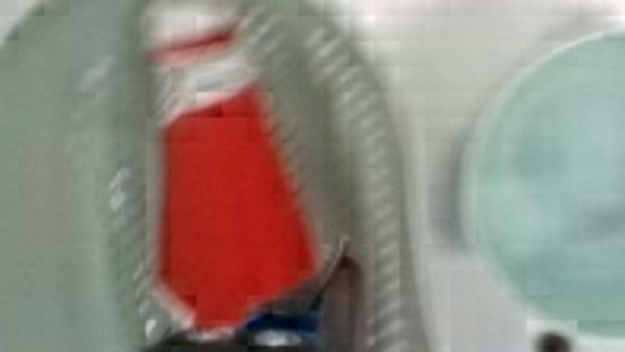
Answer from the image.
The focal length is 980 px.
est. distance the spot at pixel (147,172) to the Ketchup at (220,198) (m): 0.032
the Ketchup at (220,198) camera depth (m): 0.406
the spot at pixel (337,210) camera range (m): 0.408
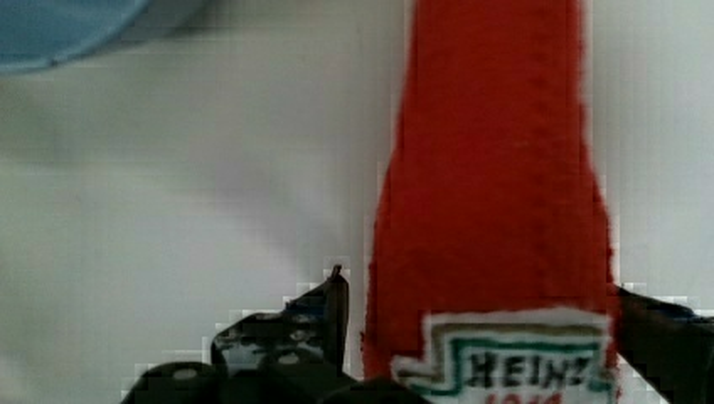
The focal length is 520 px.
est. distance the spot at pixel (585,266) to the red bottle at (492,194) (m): 0.030
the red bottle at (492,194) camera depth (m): 0.142
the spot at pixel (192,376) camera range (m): 0.093
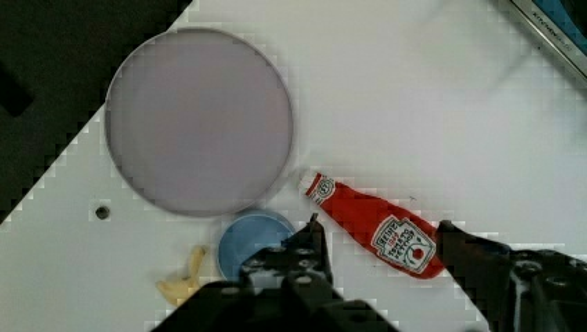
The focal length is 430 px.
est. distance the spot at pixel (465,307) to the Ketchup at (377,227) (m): 0.171
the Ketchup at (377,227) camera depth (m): 0.547
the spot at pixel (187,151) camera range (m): 0.530
